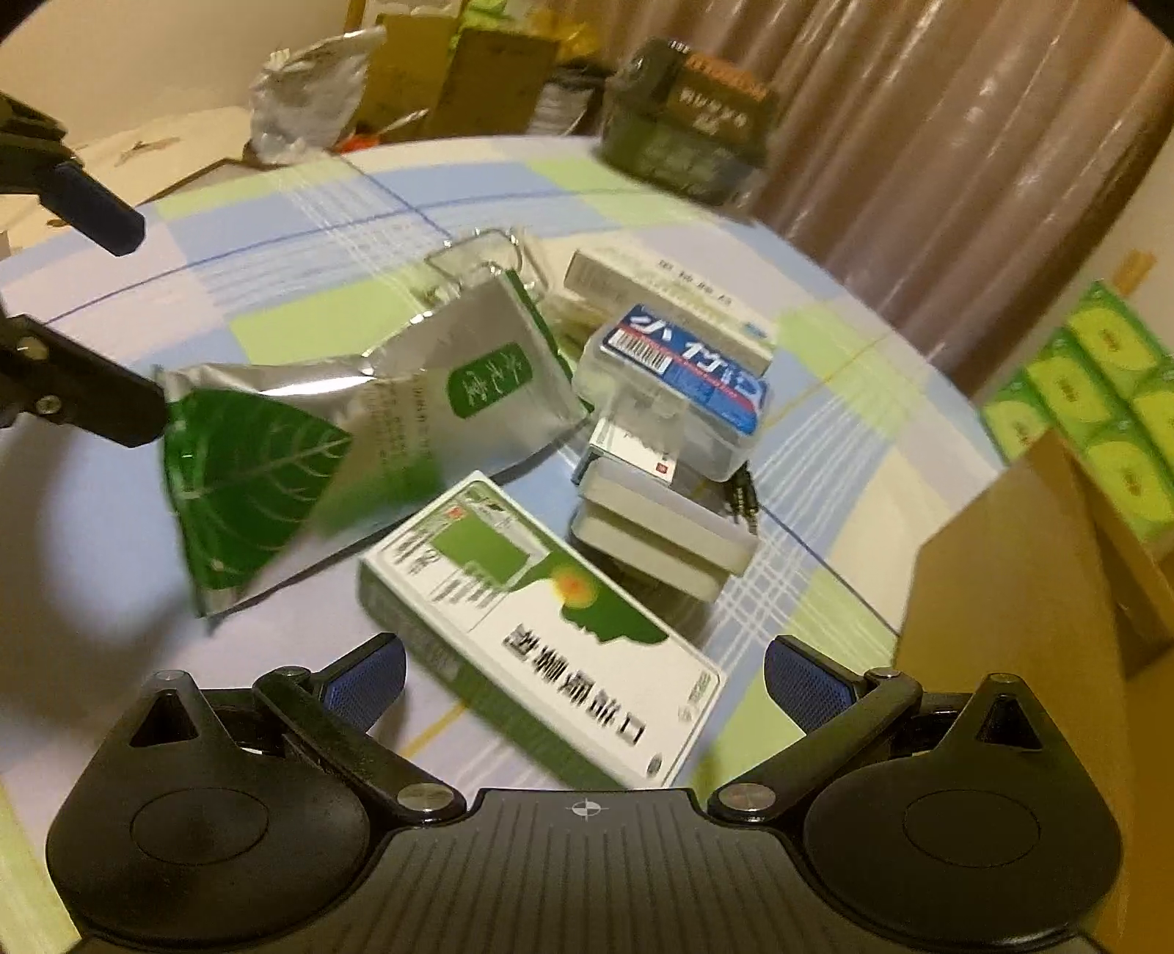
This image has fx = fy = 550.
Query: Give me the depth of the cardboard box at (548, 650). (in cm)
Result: 15.7 cm.
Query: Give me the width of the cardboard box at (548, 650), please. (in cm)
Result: 5.9 cm.
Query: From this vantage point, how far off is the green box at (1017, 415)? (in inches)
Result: 18.6 in.
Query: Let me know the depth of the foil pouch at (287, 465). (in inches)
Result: 6.1 in.
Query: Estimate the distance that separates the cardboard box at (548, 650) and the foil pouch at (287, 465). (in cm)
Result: 9.9 cm.
